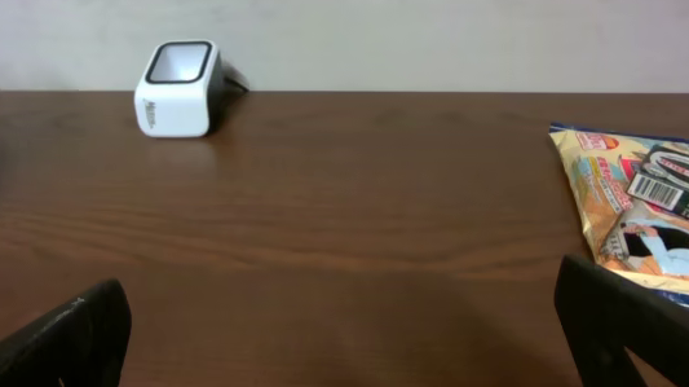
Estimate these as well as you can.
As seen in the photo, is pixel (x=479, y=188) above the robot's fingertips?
yes

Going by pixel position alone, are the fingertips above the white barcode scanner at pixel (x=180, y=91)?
no

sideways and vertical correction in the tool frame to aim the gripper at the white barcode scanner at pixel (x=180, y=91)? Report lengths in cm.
left by 17.6 cm, down by 6.6 cm

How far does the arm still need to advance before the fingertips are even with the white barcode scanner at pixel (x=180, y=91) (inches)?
15.7 in

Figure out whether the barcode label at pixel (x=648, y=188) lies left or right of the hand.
right

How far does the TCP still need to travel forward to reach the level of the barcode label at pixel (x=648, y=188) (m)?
0.209 m

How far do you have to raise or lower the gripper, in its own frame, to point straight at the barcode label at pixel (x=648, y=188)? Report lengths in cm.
down by 8.6 cm

